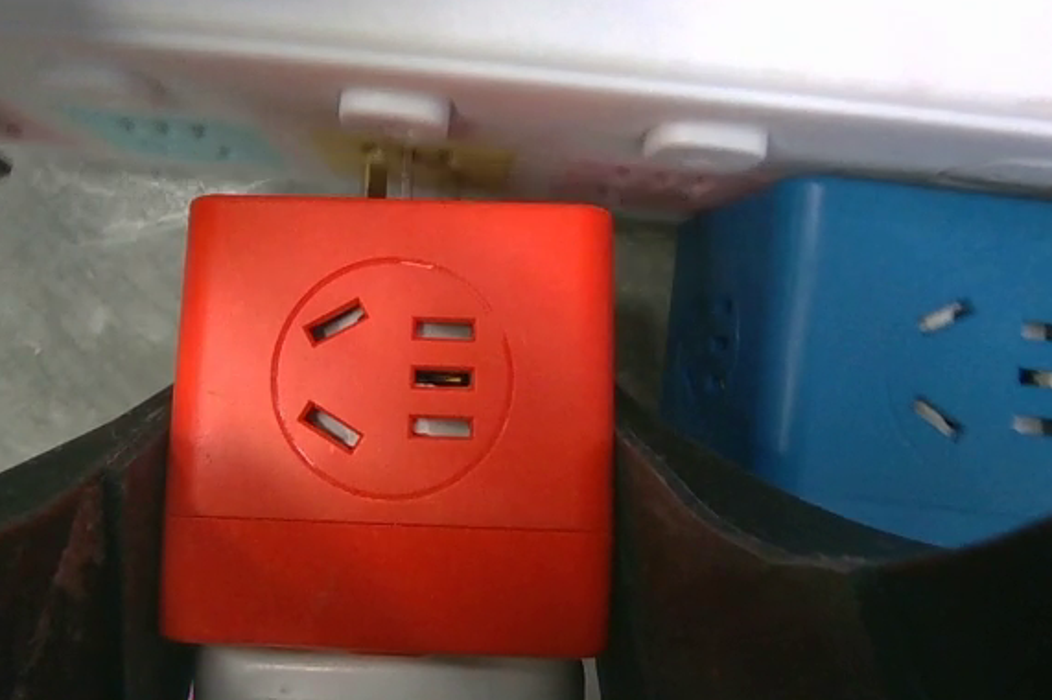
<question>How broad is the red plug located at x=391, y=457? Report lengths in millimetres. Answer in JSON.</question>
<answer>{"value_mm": 57}</answer>
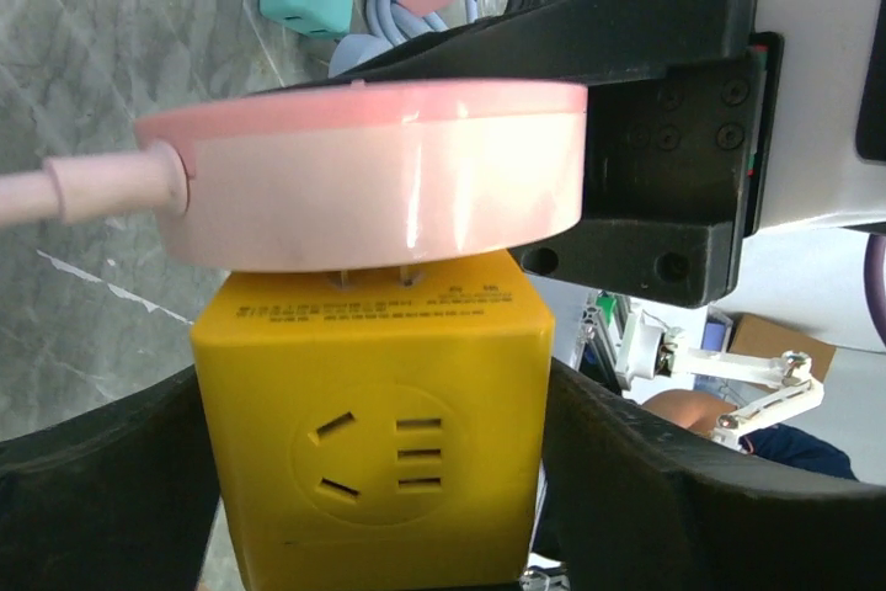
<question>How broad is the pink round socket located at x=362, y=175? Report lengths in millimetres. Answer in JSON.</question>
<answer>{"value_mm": 26}</answer>
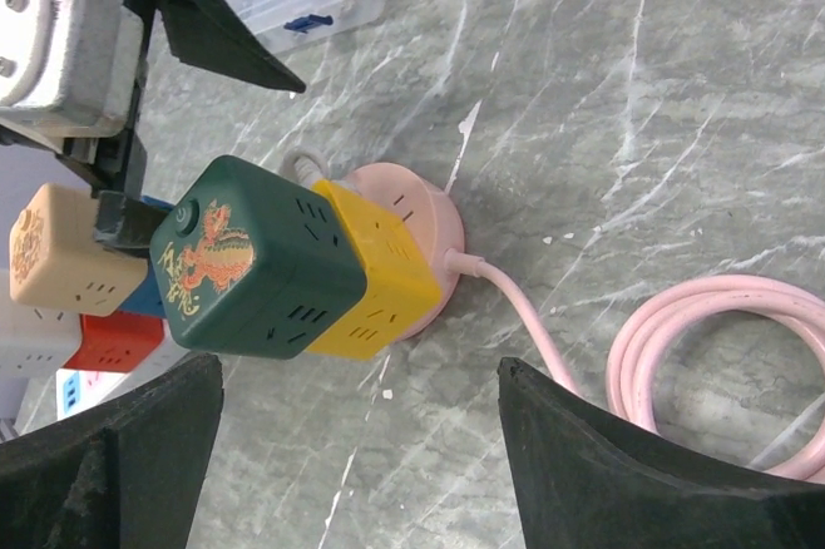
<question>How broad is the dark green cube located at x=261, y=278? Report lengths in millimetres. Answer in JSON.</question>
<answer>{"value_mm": 73}</answer>
